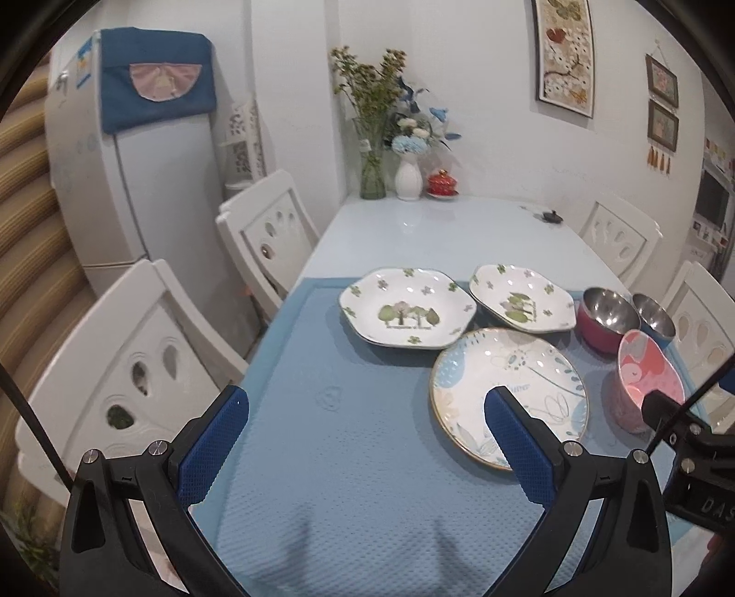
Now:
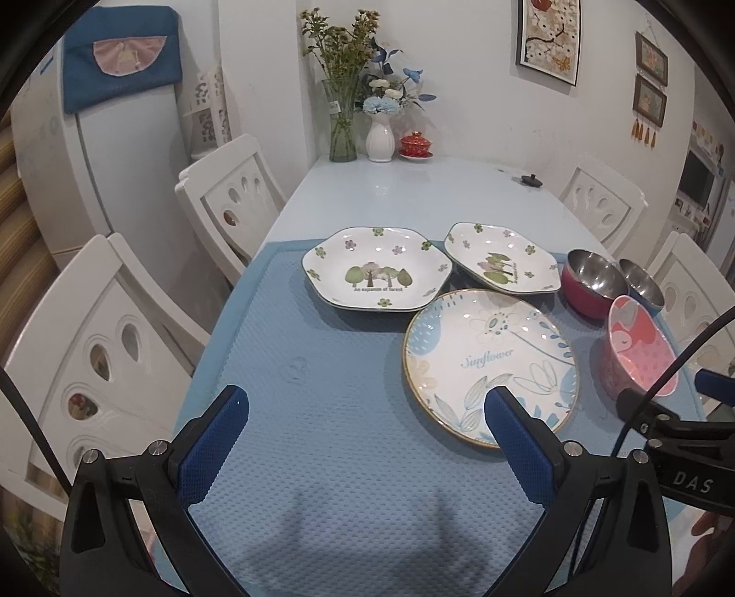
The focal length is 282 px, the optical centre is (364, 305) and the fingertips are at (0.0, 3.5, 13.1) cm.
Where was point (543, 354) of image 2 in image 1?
[557, 387]
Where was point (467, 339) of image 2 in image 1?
[488, 374]
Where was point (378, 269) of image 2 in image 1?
[408, 308]
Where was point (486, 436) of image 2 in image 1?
[501, 460]
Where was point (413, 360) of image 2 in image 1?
[439, 392]
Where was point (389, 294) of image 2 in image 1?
[418, 332]
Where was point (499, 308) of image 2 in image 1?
[518, 345]
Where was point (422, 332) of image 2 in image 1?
[448, 368]
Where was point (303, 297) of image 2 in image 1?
[339, 332]
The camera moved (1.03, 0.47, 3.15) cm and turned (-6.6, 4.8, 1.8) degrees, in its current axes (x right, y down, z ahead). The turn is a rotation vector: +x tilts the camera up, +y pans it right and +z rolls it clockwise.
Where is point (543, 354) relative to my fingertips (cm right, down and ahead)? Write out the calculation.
Same point in image 1: (557, 387)
Lens distortion: too large to triangulate
Depth ≈ 26.8 cm
Right of the camera ≈ 20.2 cm
Down from the camera ≈ 5.6 cm
From the fingertips = (right, down, depth) − fingertips = (20.2, 5.6, 26.8) − (0.0, 3.5, 13.1) = (20.2, 2.1, 13.7) cm
Between the fingers? no
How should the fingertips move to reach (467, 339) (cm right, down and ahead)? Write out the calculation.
Same point in image 1: (488, 374)
Lens distortion: small
Corrected for the turn = (488, 374) rotated by (6.6, -4.8, -1.8) degrees = (460, 335)
Parallax in x = 460 − 467 = -7 px, too small to triangulate
Depth ≈ 29.3 cm
Right of the camera ≈ 11.3 cm
Down from the camera ≈ 3.8 cm
From the fingertips = (right, down, depth) − fingertips = (11.3, 3.8, 29.3) − (0.0, 3.5, 13.1) = (11.3, 0.3, 16.2) cm
Between the fingers? no
